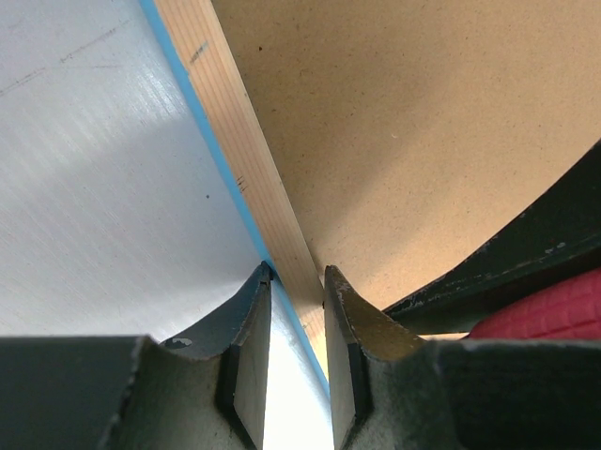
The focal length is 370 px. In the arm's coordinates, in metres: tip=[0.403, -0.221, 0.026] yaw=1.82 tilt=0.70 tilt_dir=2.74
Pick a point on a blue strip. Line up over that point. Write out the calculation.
Blue strip: at (226, 177)
Where the gripper would land: (287, 274)
Offset right in the picture ≈ -0.022 m
Offset up in the picture ≈ 0.042 m
Picture right, in the arm's axes = (cos(yaw), sin(yaw)) = (cos(1.82), sin(1.82)) = (-0.247, 0.969)
Picture up, in the arm's axes = (-sin(yaw), cos(yaw)) = (-0.969, -0.247)
Move = offset right × picture right + offset up × picture up = -0.022 × (-0.247, 0.969) + 0.042 × (-0.969, -0.247) = (-0.035, -0.032) m
New position = tip + move = (0.403, -0.221) + (-0.035, -0.032) = (0.368, -0.253) m
Distance to move = √((-0.035)² + (-0.032)²) = 0.047 m
Lined up to begin with (within 0.02 m)? 0.047 ≥ 0.02, so no
